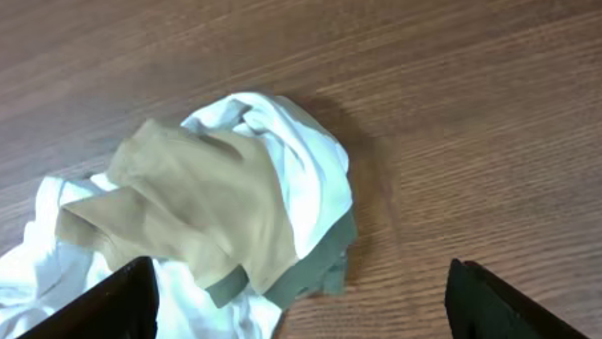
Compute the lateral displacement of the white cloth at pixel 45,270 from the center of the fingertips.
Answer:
15.7 cm to the left
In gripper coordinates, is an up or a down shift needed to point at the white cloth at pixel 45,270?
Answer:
down
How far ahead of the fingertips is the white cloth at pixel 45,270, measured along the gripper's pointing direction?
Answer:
11.9 cm
